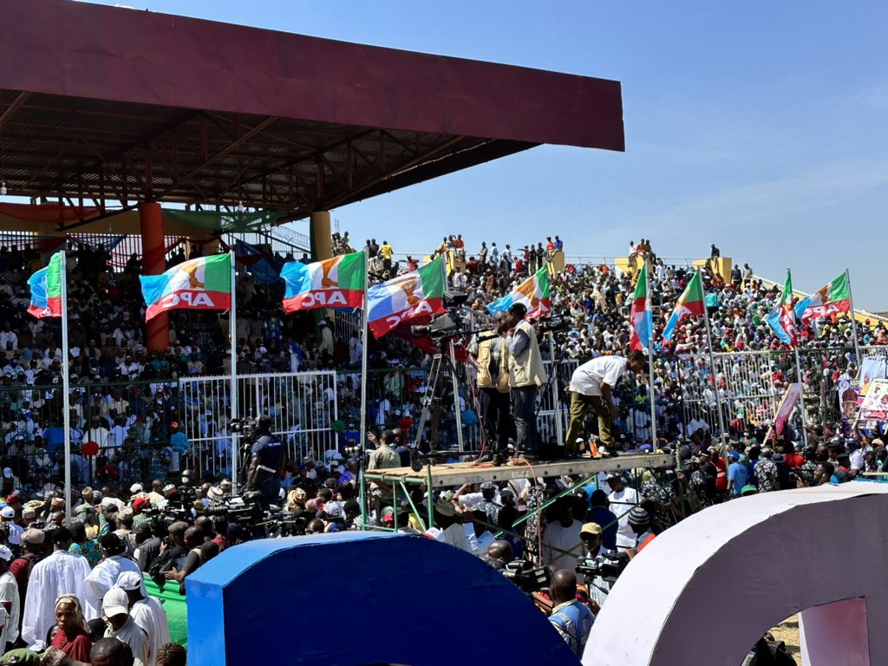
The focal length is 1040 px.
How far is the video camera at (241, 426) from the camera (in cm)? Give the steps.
Edge pixels: (228, 425), (256, 426)
Actual span ≈ 33.0 cm
Apparent span = √((256 - 228)² + (426 - 425)²) = 28 px
Depth = focal length × actual span / apparent span = 1040 × 33.0 / 28 = 1225.7 cm
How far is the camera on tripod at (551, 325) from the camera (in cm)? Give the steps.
Edge pixels: (535, 326), (570, 322)
Actual span ≈ 34.0 cm
Apparent span = √((570 - 535)² + (326 - 322)²) = 35 px
Depth = focal length × actual span / apparent span = 1040 × 34.0 / 35 = 1010.3 cm
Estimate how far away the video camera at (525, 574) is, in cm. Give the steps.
Edge pixels: (500, 569), (550, 583)
Actual span ≈ 30.1 cm
Apparent span = √((550 - 500)² + (583 - 569)²) = 52 px
Depth = focal length × actual span / apparent span = 1040 × 30.1 / 52 = 602.0 cm
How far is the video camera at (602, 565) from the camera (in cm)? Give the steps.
Edge pixels: (577, 559), (627, 564)
Actual span ≈ 29.0 cm
Apparent span = √((627 - 577)² + (564 - 559)²) = 50 px
Depth = focal length × actual span / apparent span = 1040 × 29.0 / 50 = 603.2 cm
